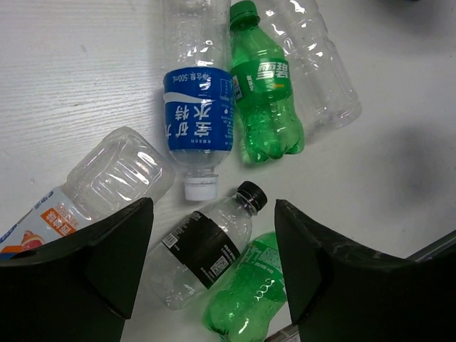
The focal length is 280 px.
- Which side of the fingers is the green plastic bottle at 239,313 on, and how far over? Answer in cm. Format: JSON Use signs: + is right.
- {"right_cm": 2.1}
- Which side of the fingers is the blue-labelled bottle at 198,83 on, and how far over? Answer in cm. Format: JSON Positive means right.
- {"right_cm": -1.6}
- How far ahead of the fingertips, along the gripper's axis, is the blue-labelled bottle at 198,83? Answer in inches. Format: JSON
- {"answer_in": 4.8}
